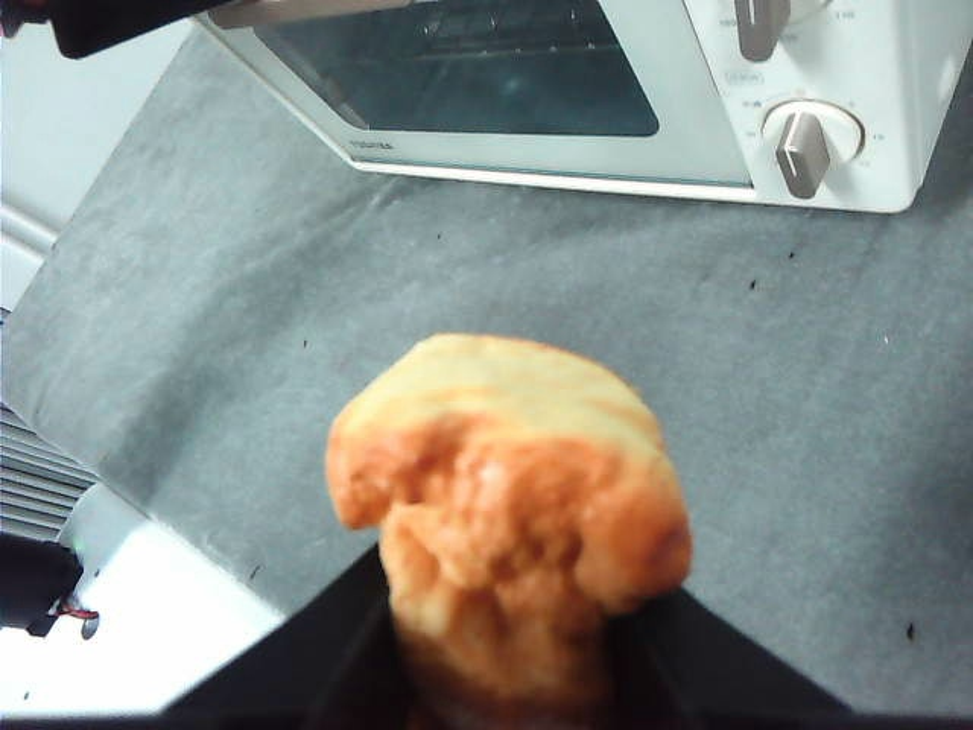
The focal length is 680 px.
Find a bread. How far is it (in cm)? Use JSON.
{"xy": [510, 510], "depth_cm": 7.8}
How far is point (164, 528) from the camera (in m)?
0.490
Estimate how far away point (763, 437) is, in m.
0.302
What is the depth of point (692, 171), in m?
0.328
